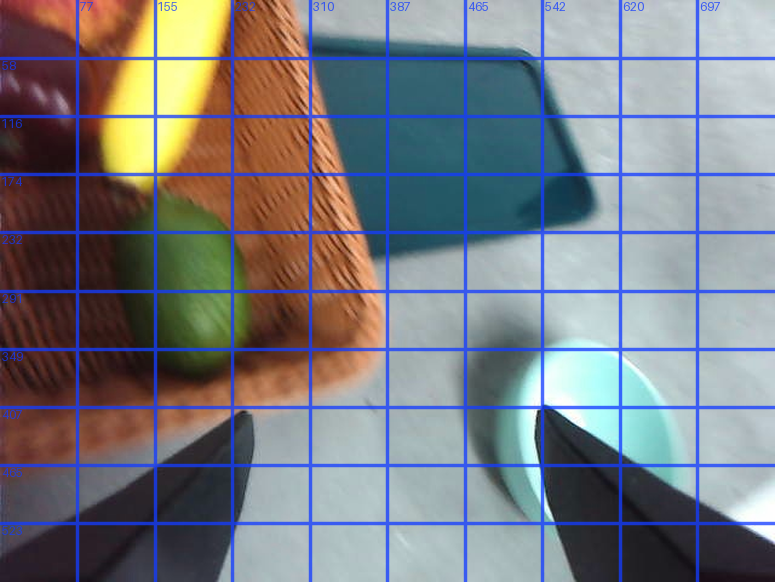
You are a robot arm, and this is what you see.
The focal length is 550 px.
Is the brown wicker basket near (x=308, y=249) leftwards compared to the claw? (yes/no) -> yes
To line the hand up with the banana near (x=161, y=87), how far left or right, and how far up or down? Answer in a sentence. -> Centering the claw on the banana near (x=161, y=87) means moving it 0.117 m to the left and 0.070 m up.
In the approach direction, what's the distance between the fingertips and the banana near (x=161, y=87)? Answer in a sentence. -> Counting only the direction the gripper points, the banana near (x=161, y=87) is ahead of the jaw tips by 0.185 m.
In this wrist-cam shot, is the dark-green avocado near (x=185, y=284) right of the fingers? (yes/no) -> no
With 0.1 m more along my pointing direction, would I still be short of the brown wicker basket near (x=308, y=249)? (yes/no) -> yes
